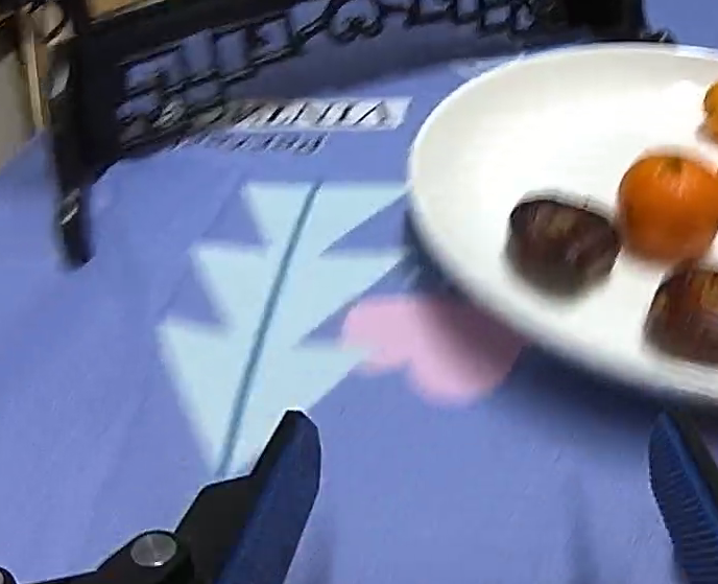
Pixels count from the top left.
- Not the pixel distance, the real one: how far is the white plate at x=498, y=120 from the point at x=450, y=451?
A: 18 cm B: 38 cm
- A
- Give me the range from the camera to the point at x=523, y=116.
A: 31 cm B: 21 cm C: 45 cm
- A
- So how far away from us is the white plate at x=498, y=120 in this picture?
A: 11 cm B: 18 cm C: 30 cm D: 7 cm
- C
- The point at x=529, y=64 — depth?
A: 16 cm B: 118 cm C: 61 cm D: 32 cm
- D
